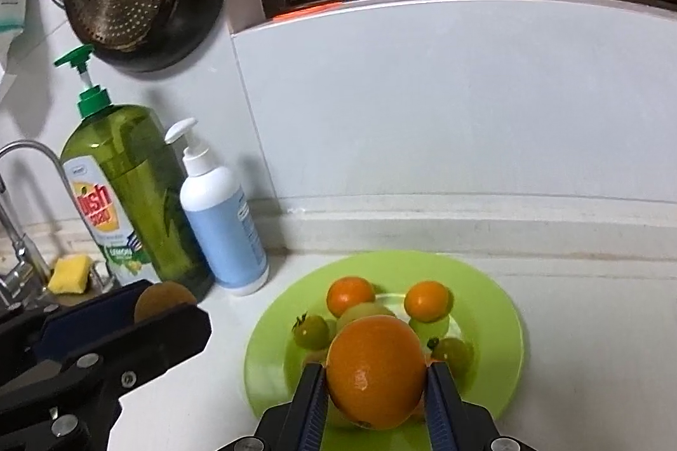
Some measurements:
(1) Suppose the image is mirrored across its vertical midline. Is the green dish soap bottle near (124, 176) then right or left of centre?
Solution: right
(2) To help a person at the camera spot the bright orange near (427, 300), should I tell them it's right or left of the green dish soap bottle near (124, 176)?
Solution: right
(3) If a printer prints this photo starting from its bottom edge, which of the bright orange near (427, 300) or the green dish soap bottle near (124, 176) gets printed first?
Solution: the bright orange
